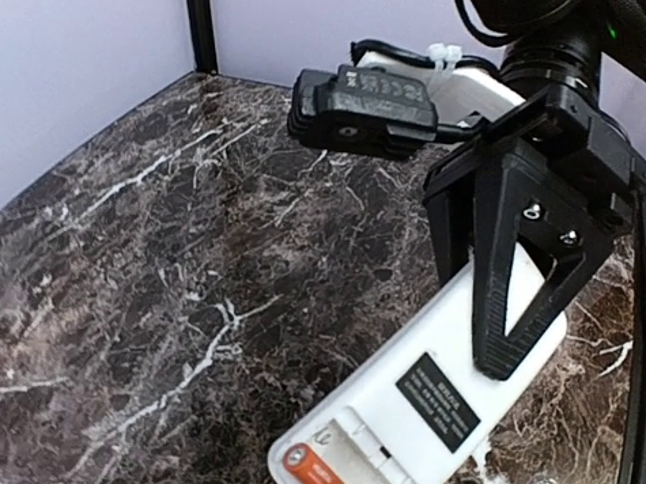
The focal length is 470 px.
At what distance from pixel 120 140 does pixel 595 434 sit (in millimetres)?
641

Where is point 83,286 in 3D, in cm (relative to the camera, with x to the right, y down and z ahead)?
(-22.9, 4.1, 40.6)

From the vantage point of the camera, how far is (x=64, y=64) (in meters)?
0.55

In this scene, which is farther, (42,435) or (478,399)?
(42,435)

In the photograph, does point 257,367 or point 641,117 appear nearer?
point 257,367

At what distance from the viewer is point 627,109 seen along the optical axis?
20.88 inches

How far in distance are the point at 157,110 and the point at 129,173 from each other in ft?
0.54

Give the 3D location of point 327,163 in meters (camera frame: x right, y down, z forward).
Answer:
(0.005, -0.091, 0.539)

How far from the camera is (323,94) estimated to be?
0.16 meters

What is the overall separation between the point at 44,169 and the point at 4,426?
1.302ft

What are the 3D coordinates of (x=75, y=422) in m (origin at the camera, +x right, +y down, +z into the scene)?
(-0.191, 0.137, 0.307)

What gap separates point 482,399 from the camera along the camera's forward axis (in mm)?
159

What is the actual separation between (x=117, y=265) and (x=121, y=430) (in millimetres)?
174

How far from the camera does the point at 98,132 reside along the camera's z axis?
64.6cm

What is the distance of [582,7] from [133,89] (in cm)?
66.7

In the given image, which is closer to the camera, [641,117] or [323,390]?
[323,390]

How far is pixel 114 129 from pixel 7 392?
41.8 centimetres

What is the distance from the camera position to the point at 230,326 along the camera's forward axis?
374mm

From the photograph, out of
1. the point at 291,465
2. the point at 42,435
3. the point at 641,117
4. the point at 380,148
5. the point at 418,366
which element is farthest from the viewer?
the point at 641,117

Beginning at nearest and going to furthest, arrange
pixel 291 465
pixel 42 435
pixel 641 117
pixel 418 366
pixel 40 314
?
pixel 291 465
pixel 418 366
pixel 42 435
pixel 40 314
pixel 641 117

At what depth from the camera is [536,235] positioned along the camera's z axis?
174 mm

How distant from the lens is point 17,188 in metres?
0.54

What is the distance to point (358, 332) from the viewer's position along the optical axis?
0.37 m
